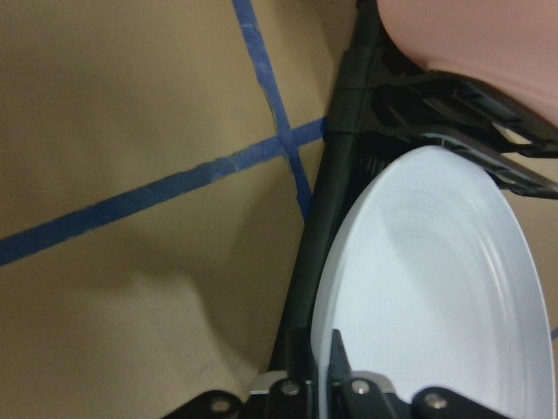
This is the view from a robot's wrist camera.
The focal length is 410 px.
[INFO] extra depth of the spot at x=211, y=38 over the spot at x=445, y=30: 0.036 m
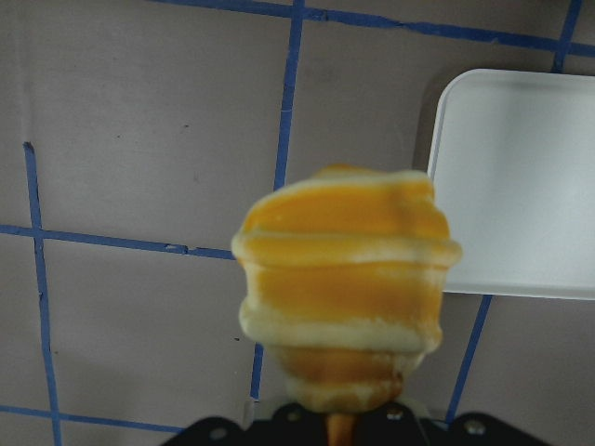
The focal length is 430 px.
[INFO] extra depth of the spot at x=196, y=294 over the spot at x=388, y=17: 0.099 m
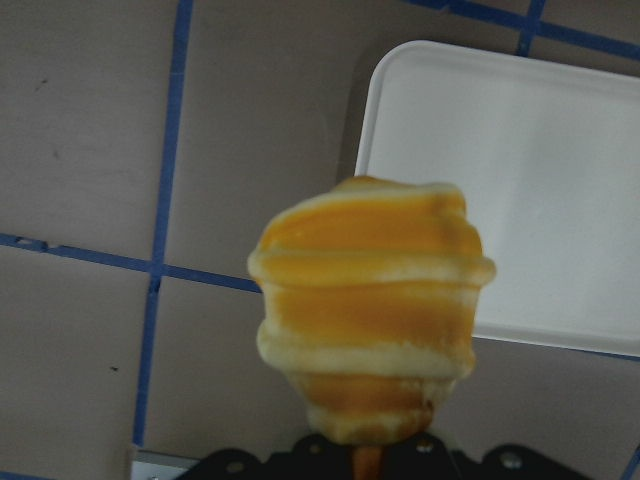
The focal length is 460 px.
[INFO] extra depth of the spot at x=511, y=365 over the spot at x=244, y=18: 0.097 m
